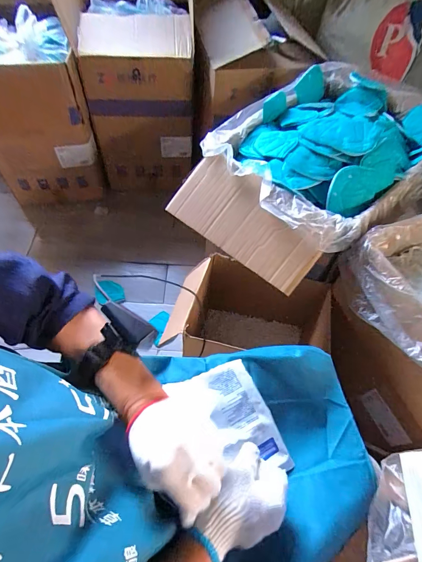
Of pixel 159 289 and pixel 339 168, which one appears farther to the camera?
pixel 159 289

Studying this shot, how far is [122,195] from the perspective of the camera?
1442 mm

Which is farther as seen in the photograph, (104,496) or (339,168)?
(339,168)

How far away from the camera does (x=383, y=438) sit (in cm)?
76.7

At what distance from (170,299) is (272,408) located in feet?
2.54

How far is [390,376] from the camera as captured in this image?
29.06 inches

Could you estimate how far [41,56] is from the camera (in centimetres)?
114.1

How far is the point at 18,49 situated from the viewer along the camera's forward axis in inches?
43.66

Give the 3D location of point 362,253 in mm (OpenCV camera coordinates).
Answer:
(323, -51, 671)

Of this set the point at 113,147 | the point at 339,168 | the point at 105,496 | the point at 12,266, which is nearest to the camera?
the point at 105,496

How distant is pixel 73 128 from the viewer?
1.19 meters

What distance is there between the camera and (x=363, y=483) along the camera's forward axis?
1.415ft

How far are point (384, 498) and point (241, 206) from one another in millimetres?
624

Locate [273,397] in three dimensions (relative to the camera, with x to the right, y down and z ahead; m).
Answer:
(0.104, 0.201, 0.491)

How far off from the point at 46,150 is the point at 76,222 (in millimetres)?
316

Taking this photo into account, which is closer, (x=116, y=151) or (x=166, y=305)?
(x=166, y=305)

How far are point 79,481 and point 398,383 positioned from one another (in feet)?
2.46

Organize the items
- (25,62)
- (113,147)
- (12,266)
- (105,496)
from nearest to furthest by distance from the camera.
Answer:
(105,496) < (12,266) < (25,62) < (113,147)

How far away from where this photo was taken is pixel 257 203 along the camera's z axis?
29.03 inches

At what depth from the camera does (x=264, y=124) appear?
0.91 meters

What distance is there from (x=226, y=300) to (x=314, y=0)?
4.447 ft

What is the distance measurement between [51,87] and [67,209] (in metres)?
0.47

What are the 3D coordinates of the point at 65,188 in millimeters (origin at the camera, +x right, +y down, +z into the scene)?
(-651, -396, 1362)
